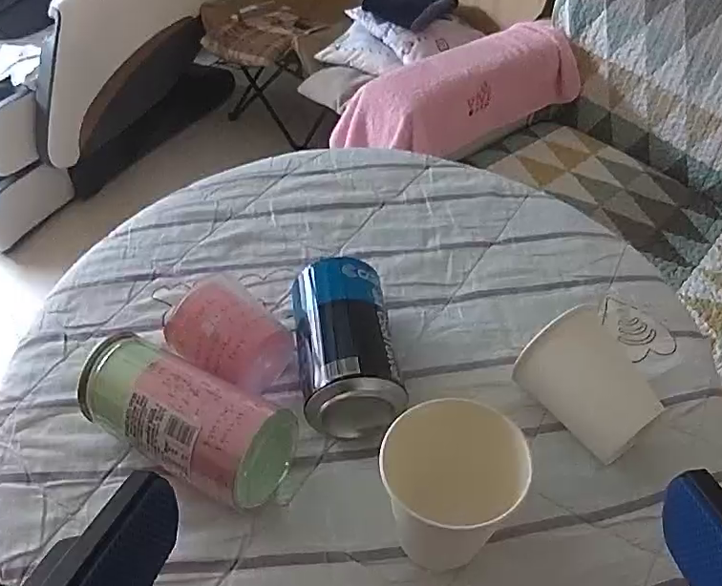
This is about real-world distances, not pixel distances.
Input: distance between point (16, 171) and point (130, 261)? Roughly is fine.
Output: ~5 feet.
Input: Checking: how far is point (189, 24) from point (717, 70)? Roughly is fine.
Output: ~5 feet.
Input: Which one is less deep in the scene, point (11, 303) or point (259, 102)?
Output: Point (11, 303).
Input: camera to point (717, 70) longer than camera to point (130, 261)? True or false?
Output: True.
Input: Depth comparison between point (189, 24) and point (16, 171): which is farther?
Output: Point (189, 24).
